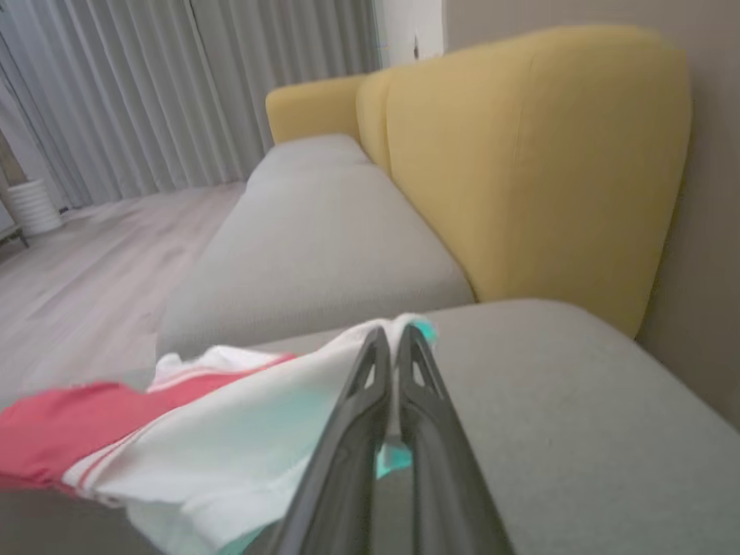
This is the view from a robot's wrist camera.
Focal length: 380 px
depth reading for the spot at pixel (529,364) ... 37.6 cm
camera range to the spot at pixel (126,216) ... 293.0 cm
larger camera distance the spot at pixel (576,408) or the spot at pixel (335,246) ... the spot at pixel (335,246)
camera-to-spot at pixel (92,257) distance ... 216.1 cm
the spot at pixel (194,130) range from camera ... 337.3 cm
the spot at pixel (558,431) depth estimate ... 29.9 cm
point-to-point distance the spot at pixel (92,257)–the spot at pixel (529,364) ... 246.7 cm
measured distance the spot at pixel (126,216) to the spot at pixel (558,431) ... 333.5 cm
